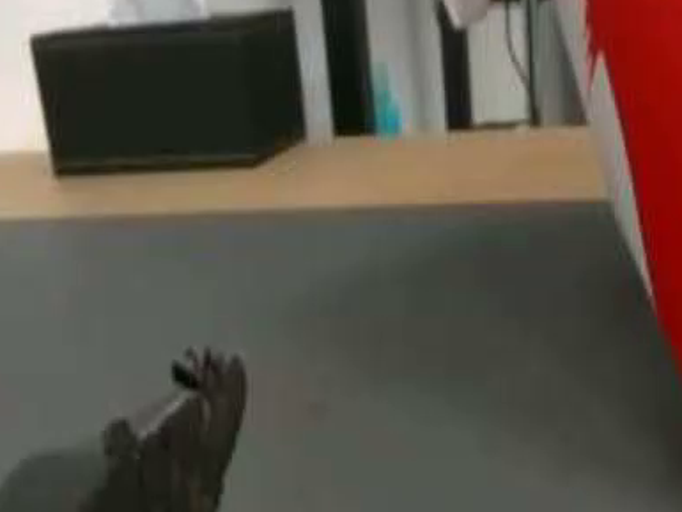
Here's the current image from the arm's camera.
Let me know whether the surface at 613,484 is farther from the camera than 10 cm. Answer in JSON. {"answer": true}
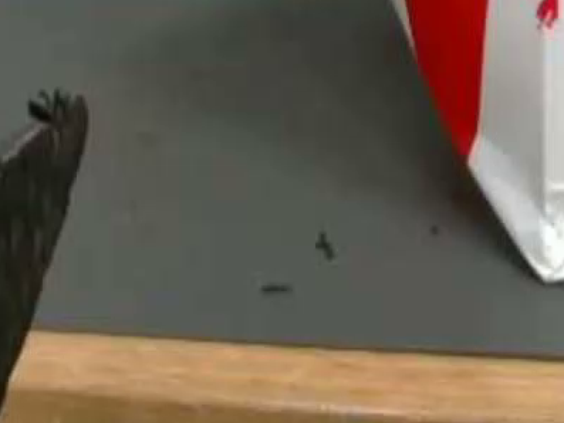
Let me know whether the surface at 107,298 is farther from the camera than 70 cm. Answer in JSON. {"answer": false}
